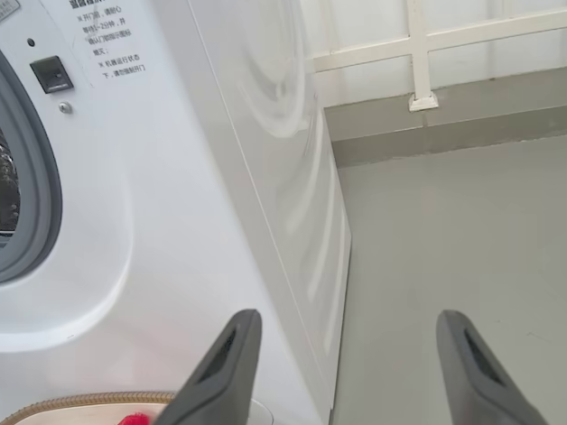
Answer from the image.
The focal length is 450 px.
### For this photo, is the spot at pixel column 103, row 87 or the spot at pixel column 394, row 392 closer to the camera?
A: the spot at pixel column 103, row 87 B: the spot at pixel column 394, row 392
A

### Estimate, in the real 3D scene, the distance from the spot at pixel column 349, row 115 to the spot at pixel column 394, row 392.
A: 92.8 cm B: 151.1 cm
A

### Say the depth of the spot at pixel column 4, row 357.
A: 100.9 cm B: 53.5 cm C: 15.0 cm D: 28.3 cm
B

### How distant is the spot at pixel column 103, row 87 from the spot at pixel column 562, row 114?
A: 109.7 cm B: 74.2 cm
A

